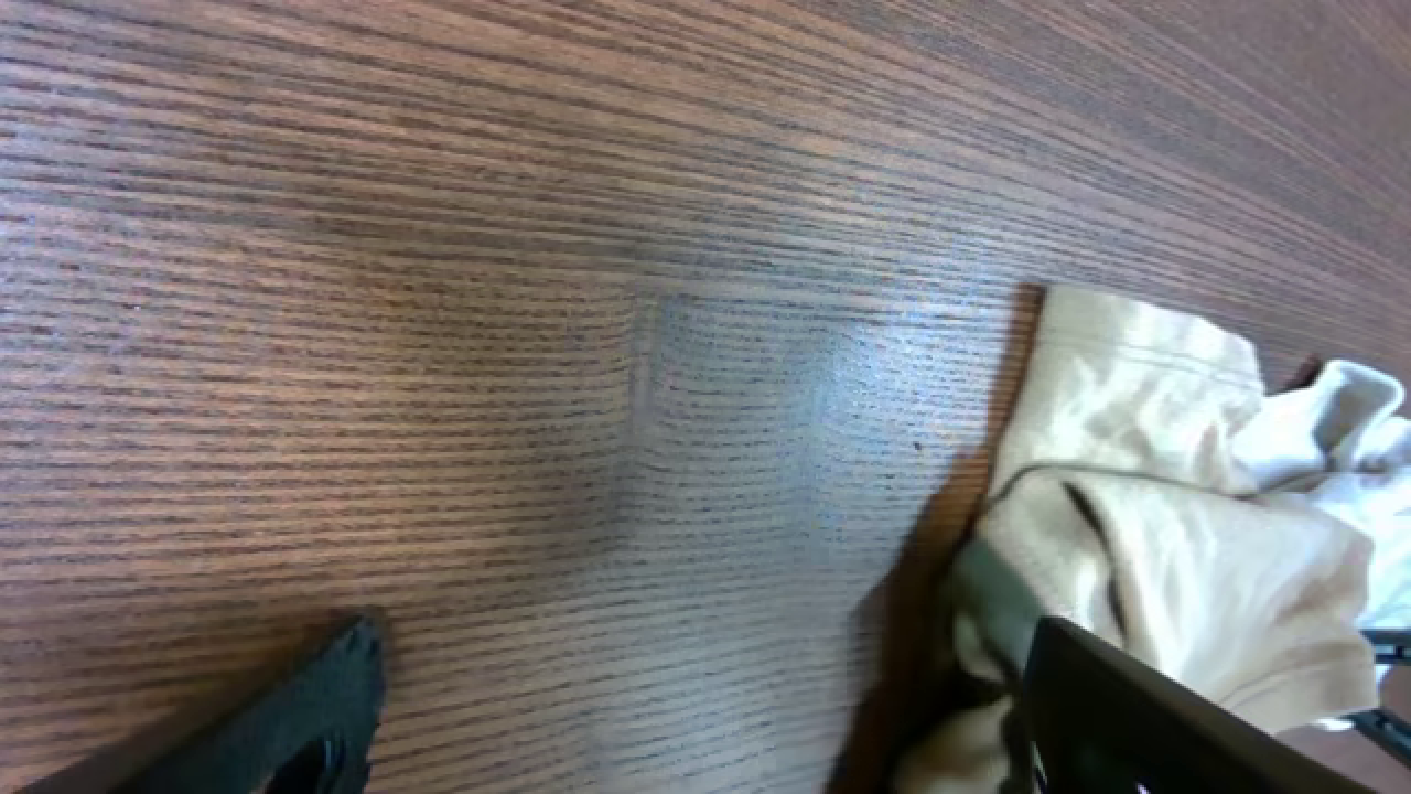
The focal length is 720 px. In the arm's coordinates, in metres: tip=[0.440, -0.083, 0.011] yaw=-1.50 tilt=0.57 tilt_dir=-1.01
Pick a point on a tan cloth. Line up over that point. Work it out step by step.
Tan cloth: pixel (1134, 543)
Spot straight below the gripper: (622, 575)
Offset right in the image ≈ 0.121 m
Offset up in the image ≈ -0.013 m (measured in the arm's xy plane; from this camera angle, the point appears above the landing spot)
Image right, in the arm's axes = (cos(yaw), sin(yaw)) = (cos(-1.50), sin(-1.50)) = (0.071, -0.997)
Image up, in the arm's axes = (-sin(yaw), cos(yaw)) = (0.997, 0.071)
Move = offset right × image right + offset up × image up = 0.121 × (0.071, -0.997) + (-0.013) × (0.997, 0.071) = (-0.004, -0.122) m
Goal = tip + move = (0.440, -0.083) + (-0.004, -0.122) = (0.436, -0.205) m
Distance to move = √((-0.004)² + (-0.122)²) = 0.122 m
Already lined up (within 0.02 m)? 0.122 ≥ 0.02, so no
